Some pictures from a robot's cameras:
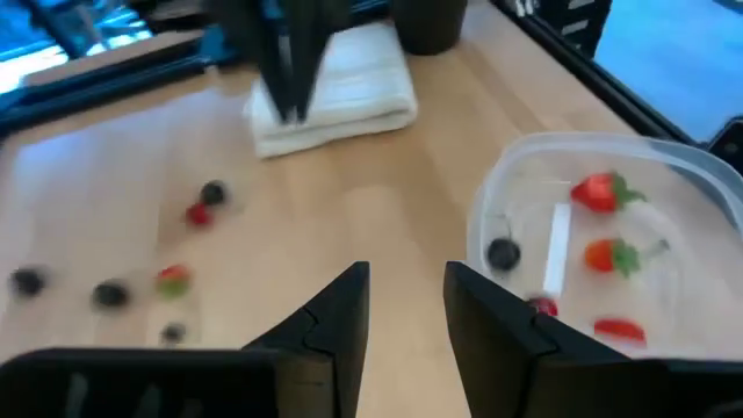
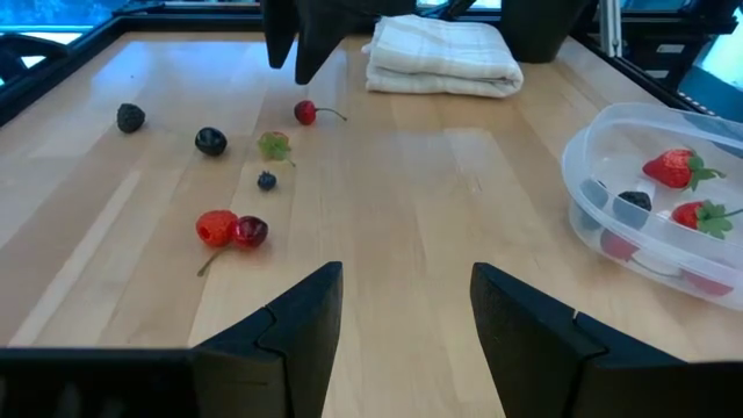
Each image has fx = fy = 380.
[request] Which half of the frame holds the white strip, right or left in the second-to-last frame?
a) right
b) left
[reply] a
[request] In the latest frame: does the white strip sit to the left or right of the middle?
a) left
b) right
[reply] a
